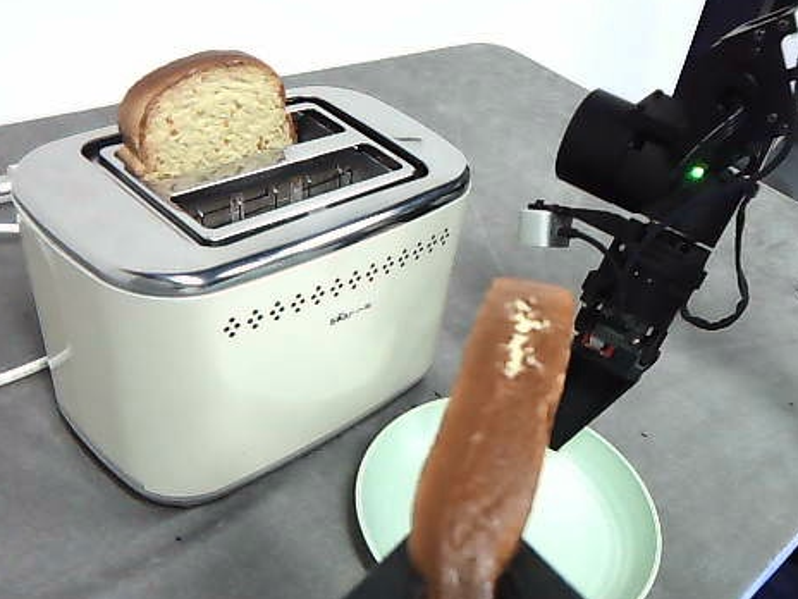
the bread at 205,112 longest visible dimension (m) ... 0.098
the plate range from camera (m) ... 0.523
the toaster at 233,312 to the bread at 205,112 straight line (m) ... 0.126
